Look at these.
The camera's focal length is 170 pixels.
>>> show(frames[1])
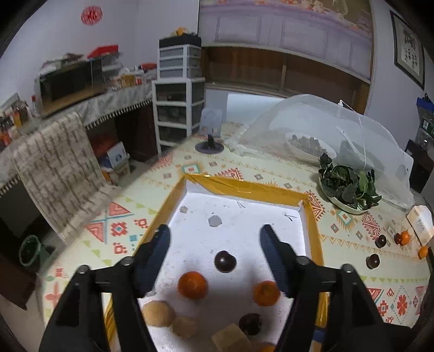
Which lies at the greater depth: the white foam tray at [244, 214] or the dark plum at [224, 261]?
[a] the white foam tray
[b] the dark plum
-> a
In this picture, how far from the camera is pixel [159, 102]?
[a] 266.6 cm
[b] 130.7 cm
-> b
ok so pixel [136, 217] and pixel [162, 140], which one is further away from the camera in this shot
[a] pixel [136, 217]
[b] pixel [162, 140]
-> b
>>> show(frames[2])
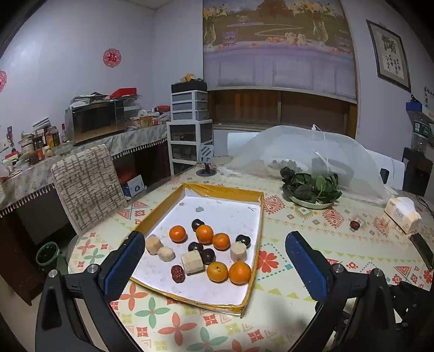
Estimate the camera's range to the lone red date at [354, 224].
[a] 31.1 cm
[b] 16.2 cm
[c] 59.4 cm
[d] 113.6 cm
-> a
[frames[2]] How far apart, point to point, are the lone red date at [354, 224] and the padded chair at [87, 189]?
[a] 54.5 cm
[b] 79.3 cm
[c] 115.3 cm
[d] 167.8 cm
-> c
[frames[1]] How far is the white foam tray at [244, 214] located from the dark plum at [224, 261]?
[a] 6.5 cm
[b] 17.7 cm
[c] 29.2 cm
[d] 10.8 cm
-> d
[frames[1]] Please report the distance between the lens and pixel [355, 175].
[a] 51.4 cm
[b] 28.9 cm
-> b
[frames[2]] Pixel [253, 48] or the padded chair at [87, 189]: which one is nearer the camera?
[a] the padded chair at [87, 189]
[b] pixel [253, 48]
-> a
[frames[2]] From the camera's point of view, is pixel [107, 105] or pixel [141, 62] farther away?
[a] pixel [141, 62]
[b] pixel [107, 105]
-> a
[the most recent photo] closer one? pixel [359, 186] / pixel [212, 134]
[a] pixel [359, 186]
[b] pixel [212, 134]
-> a
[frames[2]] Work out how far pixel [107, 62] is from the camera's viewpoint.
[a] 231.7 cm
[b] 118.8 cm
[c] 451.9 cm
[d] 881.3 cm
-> b
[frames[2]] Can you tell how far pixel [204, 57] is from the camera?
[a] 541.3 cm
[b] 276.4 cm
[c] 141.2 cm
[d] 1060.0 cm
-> c
